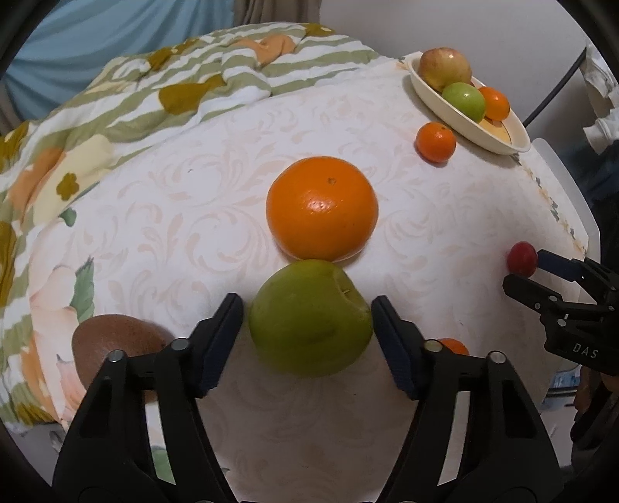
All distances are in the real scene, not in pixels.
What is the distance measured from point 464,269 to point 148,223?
227 mm

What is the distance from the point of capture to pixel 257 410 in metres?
0.100

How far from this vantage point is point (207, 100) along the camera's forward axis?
0.410 m

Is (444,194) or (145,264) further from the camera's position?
(444,194)

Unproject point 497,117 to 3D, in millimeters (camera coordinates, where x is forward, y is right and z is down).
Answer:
(222, 263, -167)

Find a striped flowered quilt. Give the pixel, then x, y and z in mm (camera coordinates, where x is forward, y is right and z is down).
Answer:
(116, 128), at (379, -450, -255)

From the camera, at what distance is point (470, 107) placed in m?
0.178

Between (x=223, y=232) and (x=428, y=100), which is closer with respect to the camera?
(x=223, y=232)

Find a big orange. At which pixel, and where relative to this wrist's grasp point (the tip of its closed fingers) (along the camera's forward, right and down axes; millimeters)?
[322, 208], offset (-28, 6, -47)

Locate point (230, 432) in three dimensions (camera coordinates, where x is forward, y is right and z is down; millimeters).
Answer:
(92, -43, 107)

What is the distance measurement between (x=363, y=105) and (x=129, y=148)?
495 millimetres

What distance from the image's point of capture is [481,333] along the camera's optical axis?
0.126m

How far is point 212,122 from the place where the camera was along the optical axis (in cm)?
18.5

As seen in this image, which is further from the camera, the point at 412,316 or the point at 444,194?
the point at 444,194

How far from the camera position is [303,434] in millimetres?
96

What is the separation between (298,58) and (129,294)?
2.607ft

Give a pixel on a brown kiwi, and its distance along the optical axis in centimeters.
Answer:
(113, 331), 7.9 centimeters

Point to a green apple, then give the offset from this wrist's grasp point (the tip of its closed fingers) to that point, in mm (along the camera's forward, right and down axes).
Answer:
(310, 317), offset (-54, 1, -8)

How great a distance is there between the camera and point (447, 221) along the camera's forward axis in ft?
0.530

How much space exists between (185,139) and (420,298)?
21.8 centimetres

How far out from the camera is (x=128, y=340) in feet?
0.263
